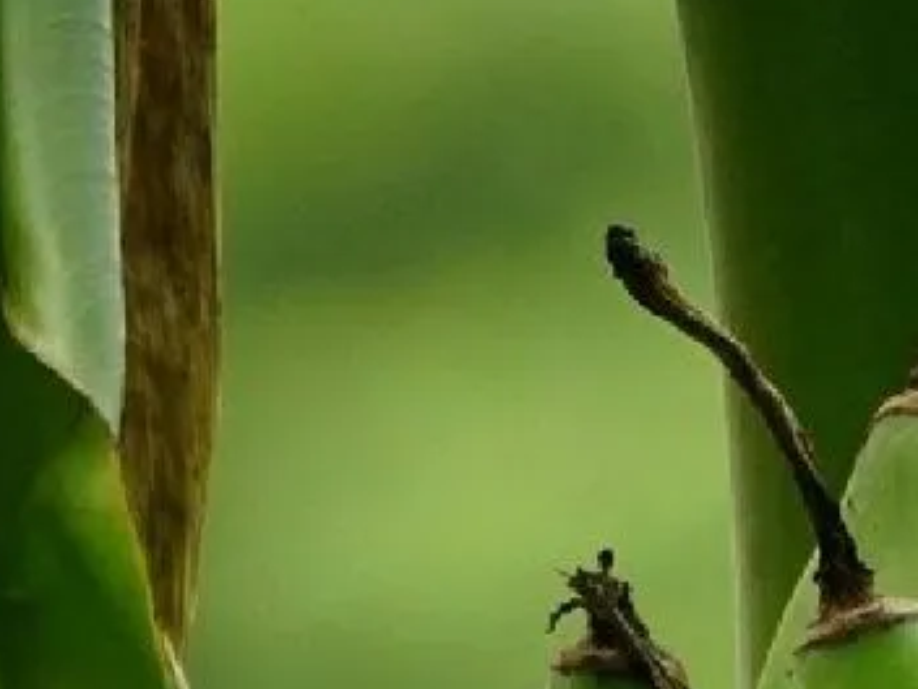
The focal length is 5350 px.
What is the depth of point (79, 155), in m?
0.441
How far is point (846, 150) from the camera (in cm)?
60.2
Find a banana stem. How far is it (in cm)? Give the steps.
Pixel: (768, 405)
Edges: (616, 223), (867, 598)
Size in pixels = √((867 − 616)² + (598 − 223)²) = 451 px
Real size ≈ 4.1 cm
Depth = focal length × real size ÷ size in pixels = 5350 × 4.1 ÷ 451 = 48.6 cm
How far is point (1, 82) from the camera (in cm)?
44.3
